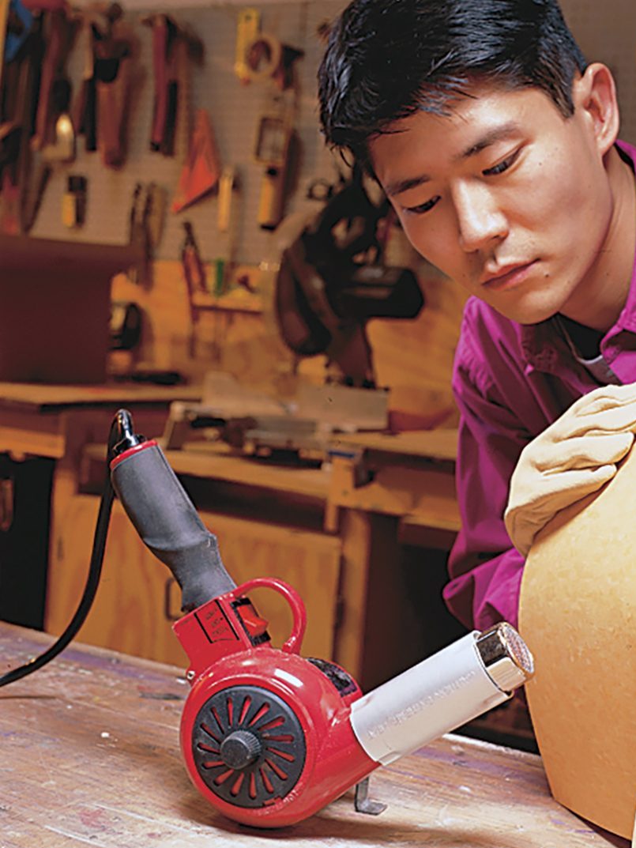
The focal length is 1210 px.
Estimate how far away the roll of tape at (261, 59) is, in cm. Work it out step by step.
Opposite edges: (263, 33), (263, 80)
Actual size ≈ 12.6 cm
Apparent size = 80 - 33 = 47 px
Depth = focal length · actual size / apparent size = 1210 · 12.6 / 47 = 324.4 cm
